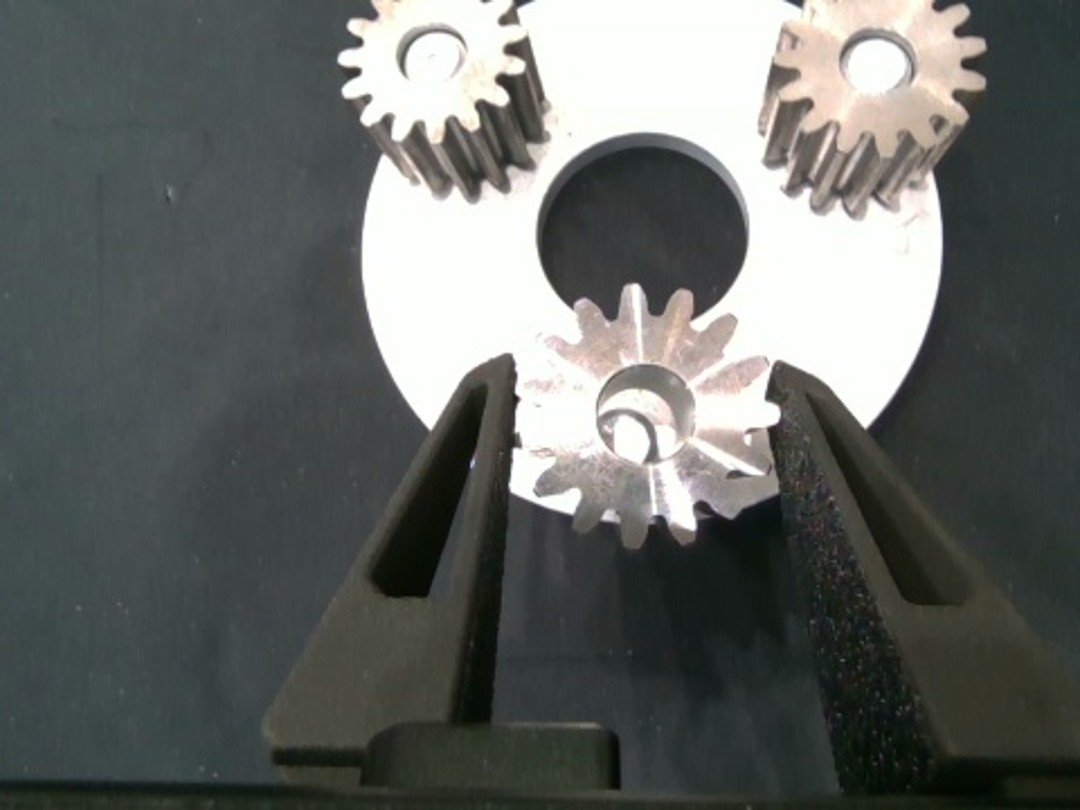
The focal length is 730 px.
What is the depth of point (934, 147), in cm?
14.6
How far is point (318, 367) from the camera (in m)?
0.185
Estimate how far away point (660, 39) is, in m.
0.182
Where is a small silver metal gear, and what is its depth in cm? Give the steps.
Location: (649, 415)
Endpoints: (648, 311), (648, 525)
Size in pixels = 525 − 311 = 214 px
Physical size ≈ 3.4 cm
Depth = focal length × physical size / size in pixels = 730 × 3.4 / 214 = 11.6 cm
